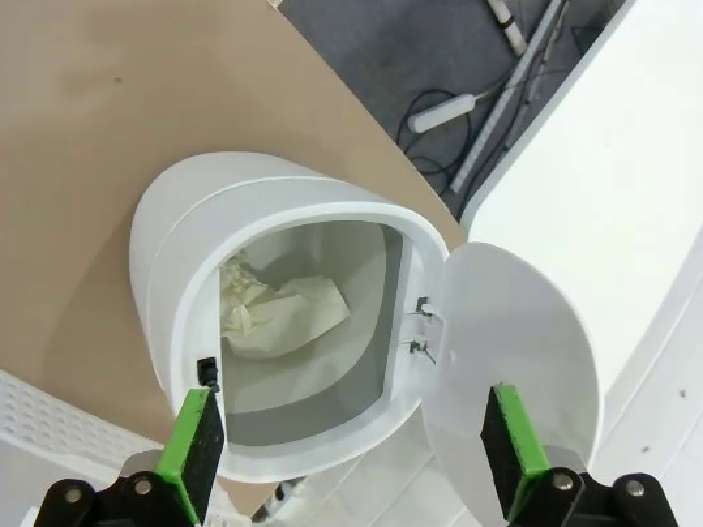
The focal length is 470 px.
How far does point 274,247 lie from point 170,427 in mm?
160

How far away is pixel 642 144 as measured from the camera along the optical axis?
1.820ft

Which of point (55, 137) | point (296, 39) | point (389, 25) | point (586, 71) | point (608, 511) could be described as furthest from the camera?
point (389, 25)

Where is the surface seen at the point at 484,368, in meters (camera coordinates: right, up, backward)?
(0.052, -0.041, -0.177)

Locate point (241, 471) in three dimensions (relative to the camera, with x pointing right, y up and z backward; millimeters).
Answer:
(-50, -94, -197)

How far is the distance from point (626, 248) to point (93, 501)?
71.1 centimetres

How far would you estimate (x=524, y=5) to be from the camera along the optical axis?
148.8 centimetres

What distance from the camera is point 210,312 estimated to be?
16.8 cm

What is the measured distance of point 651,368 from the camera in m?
1.082

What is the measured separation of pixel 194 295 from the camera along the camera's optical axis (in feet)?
0.513

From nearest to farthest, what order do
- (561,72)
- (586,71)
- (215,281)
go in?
(215,281) → (586,71) → (561,72)

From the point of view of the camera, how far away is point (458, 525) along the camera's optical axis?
1.147 m

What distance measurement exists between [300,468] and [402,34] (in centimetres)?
132.3

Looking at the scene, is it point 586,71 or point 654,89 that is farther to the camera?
point 654,89

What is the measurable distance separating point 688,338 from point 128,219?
133.7cm

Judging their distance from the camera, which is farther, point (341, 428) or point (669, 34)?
point (669, 34)

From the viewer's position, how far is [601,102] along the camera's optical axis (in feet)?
1.564

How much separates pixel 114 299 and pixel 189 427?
0.194 m

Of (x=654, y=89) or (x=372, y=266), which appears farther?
(x=654, y=89)

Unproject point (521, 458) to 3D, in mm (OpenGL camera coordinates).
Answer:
(39, -45, -98)

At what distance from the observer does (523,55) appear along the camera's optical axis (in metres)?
1.535

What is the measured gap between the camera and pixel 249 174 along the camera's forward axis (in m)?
0.205

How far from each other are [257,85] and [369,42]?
1.095 meters
